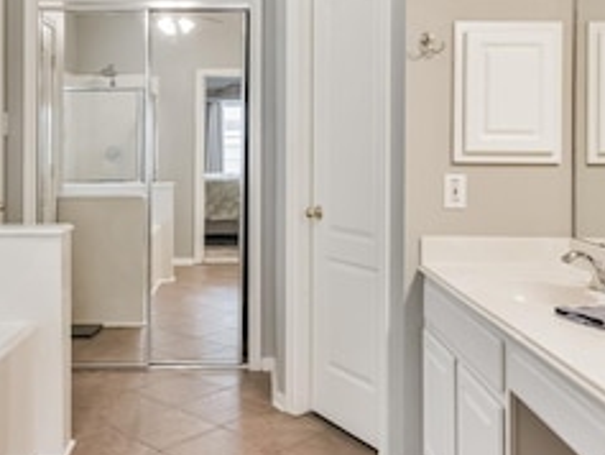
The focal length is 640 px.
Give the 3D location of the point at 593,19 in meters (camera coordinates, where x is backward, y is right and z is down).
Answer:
(-2.22, 0.97, -0.72)

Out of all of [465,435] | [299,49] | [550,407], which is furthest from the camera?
[299,49]

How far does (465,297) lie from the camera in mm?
1924

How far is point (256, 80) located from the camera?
11.3 ft

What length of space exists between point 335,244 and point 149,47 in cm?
162

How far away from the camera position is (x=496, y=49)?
2.31 metres

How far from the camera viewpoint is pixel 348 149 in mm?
2695

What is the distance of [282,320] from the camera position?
121 inches

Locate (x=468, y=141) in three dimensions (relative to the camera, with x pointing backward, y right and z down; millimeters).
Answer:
(-2354, 580, -323)

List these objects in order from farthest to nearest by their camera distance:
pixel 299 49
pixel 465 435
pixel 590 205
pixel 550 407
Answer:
pixel 299 49 → pixel 590 205 → pixel 465 435 → pixel 550 407

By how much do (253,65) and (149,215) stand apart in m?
1.04

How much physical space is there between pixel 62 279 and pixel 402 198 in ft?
4.49

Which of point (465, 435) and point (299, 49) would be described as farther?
point (299, 49)

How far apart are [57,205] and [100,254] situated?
0.38 meters

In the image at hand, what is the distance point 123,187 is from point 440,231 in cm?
198

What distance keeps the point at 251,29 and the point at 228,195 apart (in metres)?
0.97

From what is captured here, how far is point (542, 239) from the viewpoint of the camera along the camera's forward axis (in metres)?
2.42

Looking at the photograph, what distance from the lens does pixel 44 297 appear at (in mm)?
2522

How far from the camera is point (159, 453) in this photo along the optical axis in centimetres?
268

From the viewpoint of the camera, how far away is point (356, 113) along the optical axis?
2642mm

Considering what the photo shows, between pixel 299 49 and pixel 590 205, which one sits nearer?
pixel 590 205

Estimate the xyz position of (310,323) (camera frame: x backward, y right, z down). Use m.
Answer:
(-3.00, 0.01, 0.41)
